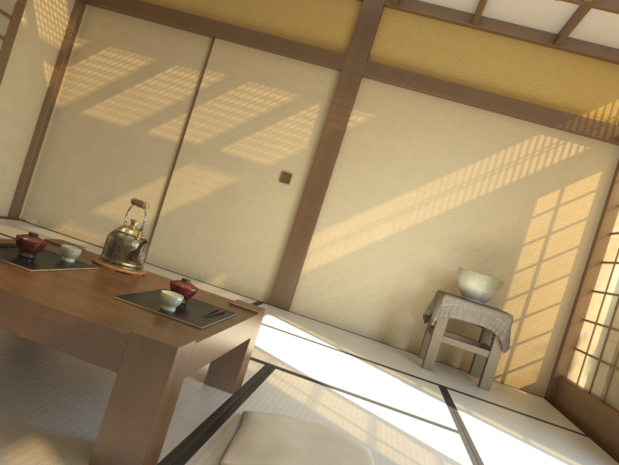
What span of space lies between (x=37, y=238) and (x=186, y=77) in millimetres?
3645

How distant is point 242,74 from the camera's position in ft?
16.6

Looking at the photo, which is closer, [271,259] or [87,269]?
[87,269]

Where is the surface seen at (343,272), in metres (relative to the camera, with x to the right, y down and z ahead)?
(0.30, 0.36, 4.83)

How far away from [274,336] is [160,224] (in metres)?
2.10

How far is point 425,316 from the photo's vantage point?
4.57 m

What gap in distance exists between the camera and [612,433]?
3.38 metres

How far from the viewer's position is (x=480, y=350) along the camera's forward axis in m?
4.03

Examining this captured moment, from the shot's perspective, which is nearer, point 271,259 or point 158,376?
point 158,376

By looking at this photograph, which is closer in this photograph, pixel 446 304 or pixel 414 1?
pixel 446 304

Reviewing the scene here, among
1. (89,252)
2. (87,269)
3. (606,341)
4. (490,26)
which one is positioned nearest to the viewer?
(87,269)

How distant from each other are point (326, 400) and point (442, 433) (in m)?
0.58

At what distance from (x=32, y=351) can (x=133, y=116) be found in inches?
144

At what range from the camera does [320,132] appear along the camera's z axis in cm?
492

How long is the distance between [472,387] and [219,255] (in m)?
2.48

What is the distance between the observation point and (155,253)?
5.09 metres

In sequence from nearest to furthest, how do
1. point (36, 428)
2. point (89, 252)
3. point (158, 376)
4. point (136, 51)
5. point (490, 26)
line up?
1. point (158, 376)
2. point (36, 428)
3. point (89, 252)
4. point (490, 26)
5. point (136, 51)

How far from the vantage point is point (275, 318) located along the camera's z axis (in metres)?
4.21

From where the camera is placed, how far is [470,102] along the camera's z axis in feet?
15.4

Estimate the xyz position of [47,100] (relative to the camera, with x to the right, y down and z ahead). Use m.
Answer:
(-2.55, -1.29, 5.22)

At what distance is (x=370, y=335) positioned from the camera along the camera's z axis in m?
4.77

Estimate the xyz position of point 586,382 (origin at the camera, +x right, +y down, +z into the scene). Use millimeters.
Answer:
(2101, 1139, 4064)

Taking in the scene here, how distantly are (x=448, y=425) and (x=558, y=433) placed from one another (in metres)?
1.06
